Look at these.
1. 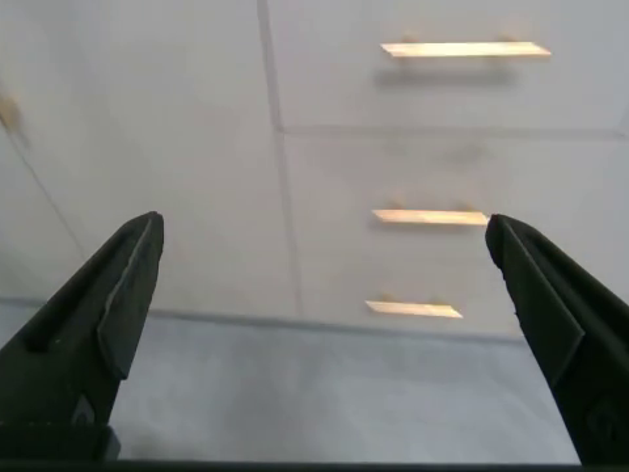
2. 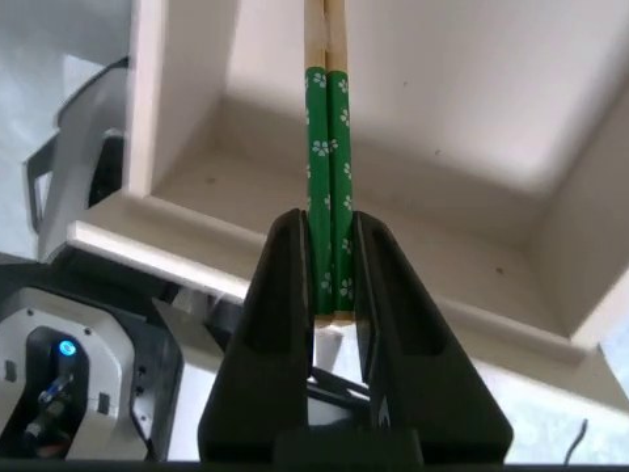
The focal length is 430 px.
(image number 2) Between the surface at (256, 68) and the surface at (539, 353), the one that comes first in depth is the surface at (539, 353).
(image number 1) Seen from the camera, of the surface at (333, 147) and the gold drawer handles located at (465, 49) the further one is the surface at (333, 147).
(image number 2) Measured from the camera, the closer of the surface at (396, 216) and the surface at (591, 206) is the surface at (591, 206).
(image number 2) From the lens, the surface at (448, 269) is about 36 cm away.
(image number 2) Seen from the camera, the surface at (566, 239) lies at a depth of 36 cm.
